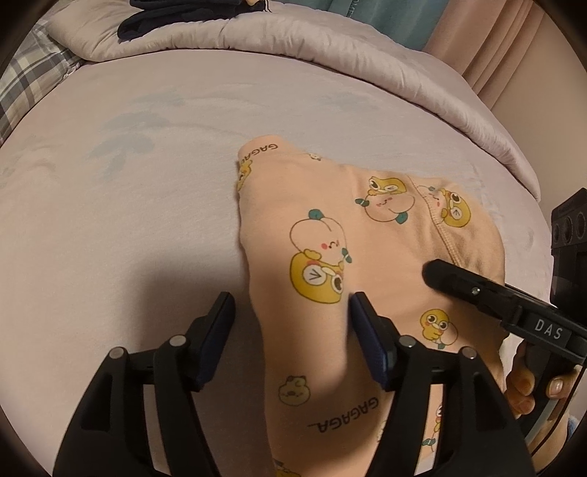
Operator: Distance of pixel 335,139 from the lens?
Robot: around 181 millimetres
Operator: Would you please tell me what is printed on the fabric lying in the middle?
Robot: Cartoon ducks and lettering
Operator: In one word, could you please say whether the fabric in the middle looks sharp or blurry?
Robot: Sharp
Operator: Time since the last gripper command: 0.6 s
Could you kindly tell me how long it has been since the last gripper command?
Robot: 0.6 s
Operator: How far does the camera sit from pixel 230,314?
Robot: around 102 millimetres
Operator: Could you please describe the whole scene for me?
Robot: A peach garment with a cartoon print lies on a wide, pale surface that looks like a bed with a rounded edge. Black gripper fingers reach in from the bottom, and another black device with a hand near it is at the right. Dark folded fabric and curtains can be seen toward the top.
